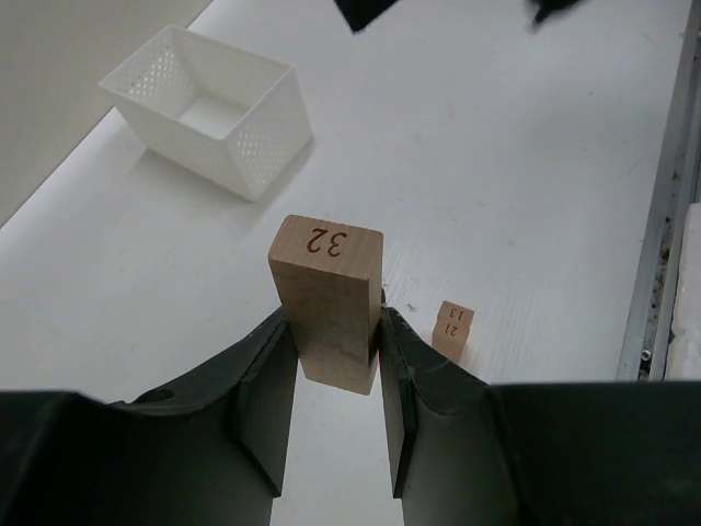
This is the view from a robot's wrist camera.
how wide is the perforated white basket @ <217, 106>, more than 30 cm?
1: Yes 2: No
2
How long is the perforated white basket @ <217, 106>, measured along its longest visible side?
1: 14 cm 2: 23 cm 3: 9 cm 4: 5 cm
2
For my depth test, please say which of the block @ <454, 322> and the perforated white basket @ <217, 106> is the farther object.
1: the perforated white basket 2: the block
1
